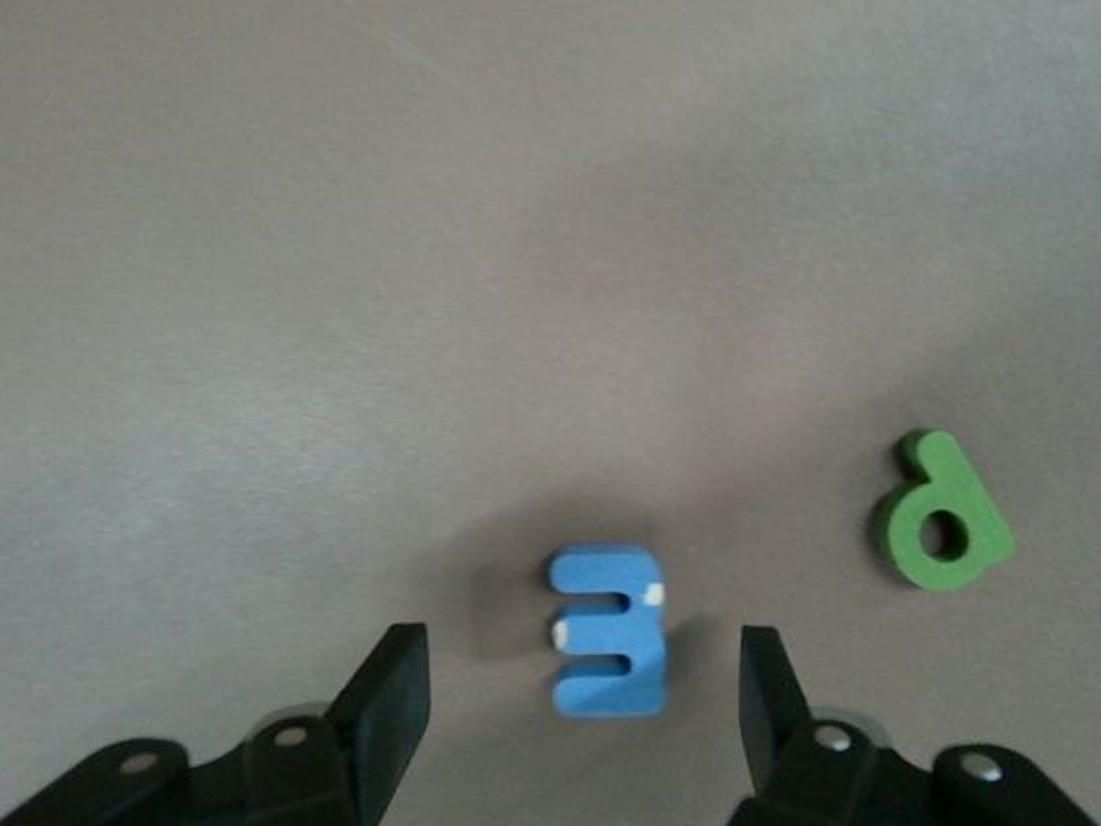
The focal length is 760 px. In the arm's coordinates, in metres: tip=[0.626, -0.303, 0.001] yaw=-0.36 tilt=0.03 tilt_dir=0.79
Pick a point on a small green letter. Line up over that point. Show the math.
Small green letter: at (944, 488)
Spot straight below the gripper: (581, 684)
Offset right in the picture: about 0.078 m
Offset up in the picture: about 0.041 m
Picture right, in the arm's axes = (cos(yaw), sin(yaw)) = (cos(-0.36), sin(-0.36)) = (0.936, -0.352)
Picture up, in the arm's axes = (-sin(yaw), cos(yaw)) = (0.352, 0.936)
Move = offset right * picture right + offset up * picture up = 0.078 * (0.936, -0.352) + 0.041 * (0.352, 0.936) = (0.087, 0.011) m
Target = tip + move = (0.626, -0.303) + (0.087, 0.011) = (0.713, -0.292) m
Length of the move = sqrt(0.087^2 + 0.011^2) = 0.088 m
Lined up already (within 0.02 m)? 0.088 >= 0.02, so no
